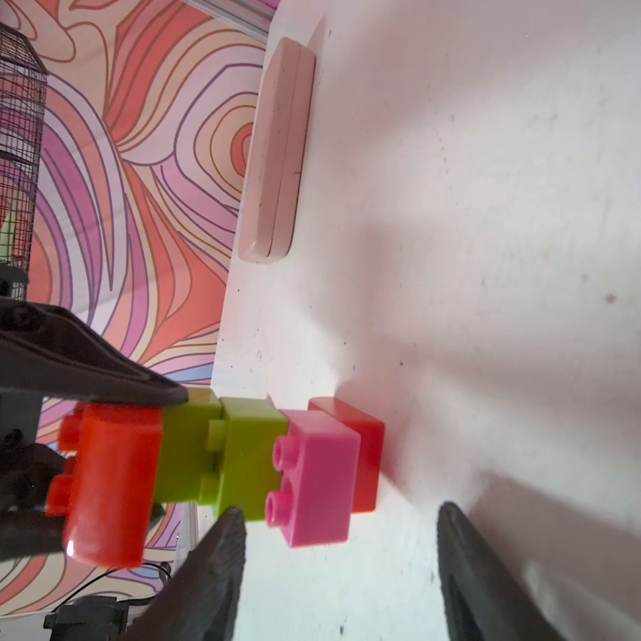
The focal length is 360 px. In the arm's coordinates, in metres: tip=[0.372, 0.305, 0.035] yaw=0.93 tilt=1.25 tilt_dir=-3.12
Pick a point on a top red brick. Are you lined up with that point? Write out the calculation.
Top red brick: at (108, 482)
Where the gripper would land if it went straight down: (437, 519)
Error right in the image: about -0.027 m
Error up in the image: about 0.010 m
Image right, in the arm's axes = (cos(yaw), sin(yaw)) = (cos(0.93), sin(0.93)) = (0.598, 0.802)
Image up, in the arm's axes = (-sin(yaw), cos(yaw)) = (-0.802, 0.598)
Move = error right * image right + error up * image up = -0.027 * (0.598, 0.802) + 0.010 * (-0.802, 0.598) = (-0.024, -0.016) m
Goal = tip + move = (0.372, 0.305) + (-0.024, -0.016) = (0.348, 0.289) m
Distance to move = sqrt((-0.024)^2 + (-0.016)^2) = 0.029 m
Lined up (within 0.02 m)? 0.029 >= 0.02, so no
